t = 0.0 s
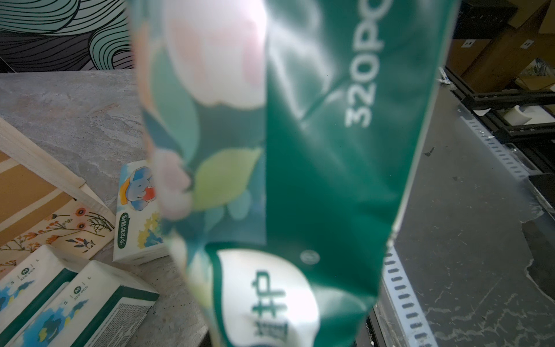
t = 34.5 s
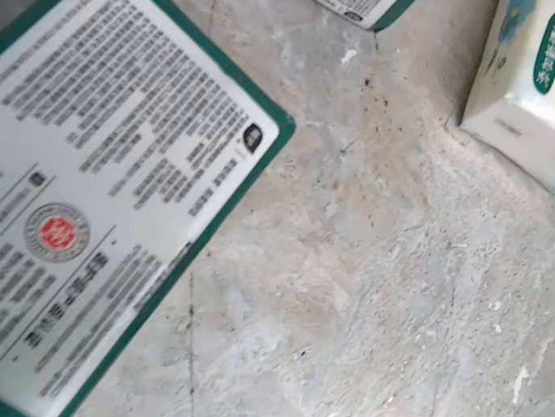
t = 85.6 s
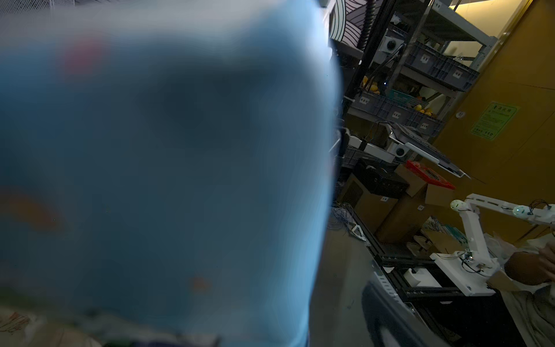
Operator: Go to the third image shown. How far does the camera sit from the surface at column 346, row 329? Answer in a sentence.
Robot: From the lens, the surface at column 346, row 329 is about 45 centimetres away.
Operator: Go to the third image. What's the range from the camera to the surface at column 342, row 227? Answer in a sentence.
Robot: Seen from the camera, the surface at column 342, row 227 lies at a depth of 77 centimetres.
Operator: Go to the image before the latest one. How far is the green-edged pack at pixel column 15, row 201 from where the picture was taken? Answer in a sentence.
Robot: Along the camera's viewing axis, the green-edged pack at pixel column 15, row 201 is 18 centimetres out.
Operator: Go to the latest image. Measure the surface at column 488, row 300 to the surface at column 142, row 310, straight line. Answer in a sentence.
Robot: The actual distance between the surface at column 488, row 300 and the surface at column 142, row 310 is close to 107 centimetres.
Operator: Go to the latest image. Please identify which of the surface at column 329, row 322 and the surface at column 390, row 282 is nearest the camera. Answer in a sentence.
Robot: Between the surface at column 390, row 282 and the surface at column 329, row 322, the nearer to the camera turns out to be the surface at column 329, row 322.
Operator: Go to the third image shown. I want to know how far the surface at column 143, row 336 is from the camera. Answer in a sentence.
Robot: Along the camera's viewing axis, the surface at column 143, row 336 is 6 centimetres out.
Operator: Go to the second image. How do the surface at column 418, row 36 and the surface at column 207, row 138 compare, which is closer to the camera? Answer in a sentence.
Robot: Between the surface at column 418, row 36 and the surface at column 207, row 138, the lens is nearest to the surface at column 207, row 138.
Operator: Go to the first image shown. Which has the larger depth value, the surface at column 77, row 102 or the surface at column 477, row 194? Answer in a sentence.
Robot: Looking at the surface at column 77, row 102 and the surface at column 477, row 194, the one further back is the surface at column 77, row 102.
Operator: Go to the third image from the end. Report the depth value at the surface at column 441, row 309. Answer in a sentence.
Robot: The estimated depth of the surface at column 441, row 309 from the camera is 28 centimetres.
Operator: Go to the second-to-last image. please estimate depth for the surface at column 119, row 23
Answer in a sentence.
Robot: The picture puts the surface at column 119, row 23 at a depth of 20 centimetres.
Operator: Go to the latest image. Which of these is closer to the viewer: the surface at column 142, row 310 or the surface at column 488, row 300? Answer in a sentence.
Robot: Of the surface at column 142, row 310 and the surface at column 488, row 300, the camera is closer to the surface at column 142, row 310.
